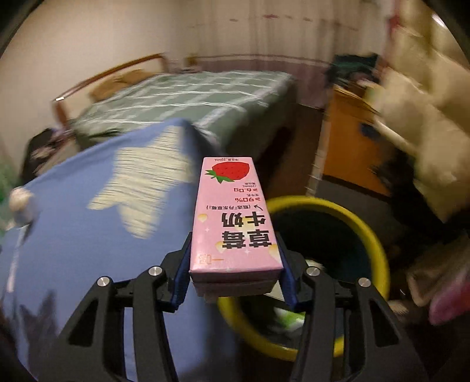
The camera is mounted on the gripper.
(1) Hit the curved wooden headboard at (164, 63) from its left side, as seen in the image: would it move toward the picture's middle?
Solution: yes
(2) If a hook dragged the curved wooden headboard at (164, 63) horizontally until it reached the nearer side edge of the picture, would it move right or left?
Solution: left
